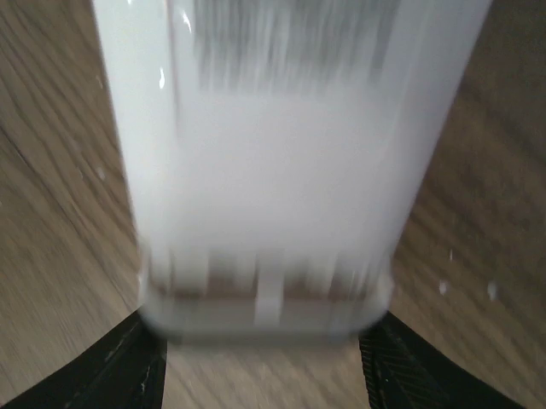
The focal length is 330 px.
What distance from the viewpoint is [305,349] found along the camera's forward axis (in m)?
0.175

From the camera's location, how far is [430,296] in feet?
0.559

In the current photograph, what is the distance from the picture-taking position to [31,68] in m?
0.219

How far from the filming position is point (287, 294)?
0.069m

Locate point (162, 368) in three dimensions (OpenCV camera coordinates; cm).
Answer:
(-3.0, 4.5, 9.0)

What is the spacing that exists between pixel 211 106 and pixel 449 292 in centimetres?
16.7

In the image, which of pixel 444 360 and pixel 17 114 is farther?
pixel 17 114

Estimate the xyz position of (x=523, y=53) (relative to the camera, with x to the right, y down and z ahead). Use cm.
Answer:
(13.6, -8.1, 17.7)

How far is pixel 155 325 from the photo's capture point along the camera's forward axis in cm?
7.5

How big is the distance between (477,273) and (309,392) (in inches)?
4.18

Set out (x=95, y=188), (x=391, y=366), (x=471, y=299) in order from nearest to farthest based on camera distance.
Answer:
(x=391, y=366), (x=471, y=299), (x=95, y=188)

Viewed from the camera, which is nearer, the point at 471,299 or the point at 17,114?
the point at 471,299

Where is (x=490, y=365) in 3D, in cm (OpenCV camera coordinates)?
(10.9, 8.0, 16.3)

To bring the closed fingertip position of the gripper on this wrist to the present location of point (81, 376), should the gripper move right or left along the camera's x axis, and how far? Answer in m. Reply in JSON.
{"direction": "left", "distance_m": 0.035}

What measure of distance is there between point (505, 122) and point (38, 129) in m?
0.278

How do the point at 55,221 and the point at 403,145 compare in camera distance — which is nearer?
the point at 403,145

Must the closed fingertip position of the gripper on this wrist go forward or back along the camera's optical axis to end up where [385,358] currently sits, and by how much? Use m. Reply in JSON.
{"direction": "back", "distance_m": 0.020}

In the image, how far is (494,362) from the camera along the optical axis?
0.163 metres

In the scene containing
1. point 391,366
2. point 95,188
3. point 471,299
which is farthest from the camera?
point 95,188

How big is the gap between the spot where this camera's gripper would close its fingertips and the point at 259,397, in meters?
0.107

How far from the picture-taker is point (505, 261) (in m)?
0.167

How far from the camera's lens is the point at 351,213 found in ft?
0.197

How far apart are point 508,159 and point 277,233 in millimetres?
168

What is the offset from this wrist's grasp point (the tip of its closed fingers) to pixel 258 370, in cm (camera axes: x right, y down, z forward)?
(-0.8, 5.5, 8.3)

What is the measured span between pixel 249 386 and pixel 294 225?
15.1cm

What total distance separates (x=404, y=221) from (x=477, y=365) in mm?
79

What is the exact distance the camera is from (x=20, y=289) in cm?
20.3
